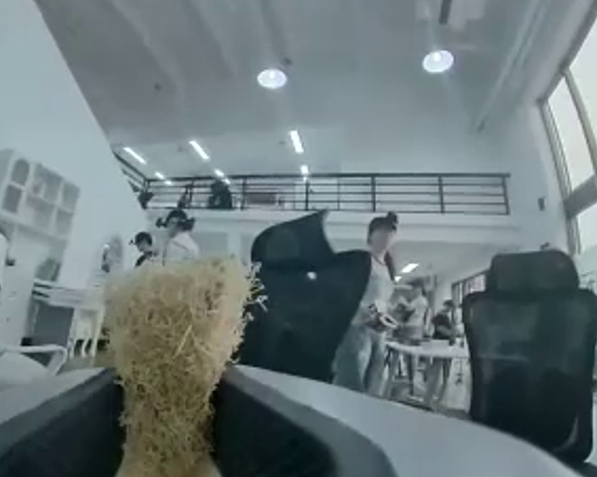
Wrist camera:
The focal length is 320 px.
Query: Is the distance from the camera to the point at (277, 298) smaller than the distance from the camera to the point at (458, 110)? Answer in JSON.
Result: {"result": true}
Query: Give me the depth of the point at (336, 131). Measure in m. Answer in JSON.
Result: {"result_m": 7.24}
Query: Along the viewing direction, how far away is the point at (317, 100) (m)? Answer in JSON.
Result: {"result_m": 6.66}
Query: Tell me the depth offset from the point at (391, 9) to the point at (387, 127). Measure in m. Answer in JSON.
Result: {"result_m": 2.37}
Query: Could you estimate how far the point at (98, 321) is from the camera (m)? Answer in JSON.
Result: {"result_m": 3.09}
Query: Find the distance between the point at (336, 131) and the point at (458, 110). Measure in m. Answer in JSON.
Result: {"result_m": 2.60}
